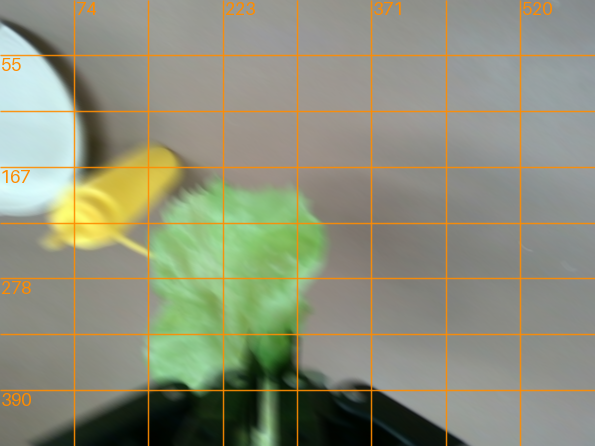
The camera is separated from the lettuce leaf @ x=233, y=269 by 141 mm.
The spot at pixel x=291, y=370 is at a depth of 128 mm.
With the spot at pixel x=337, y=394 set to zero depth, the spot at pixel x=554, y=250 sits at 303 mm.
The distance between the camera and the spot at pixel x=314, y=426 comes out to 90 mm.
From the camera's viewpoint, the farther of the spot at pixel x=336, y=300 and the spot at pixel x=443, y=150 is the spot at pixel x=336, y=300.
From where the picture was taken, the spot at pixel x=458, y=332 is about 473 mm away.
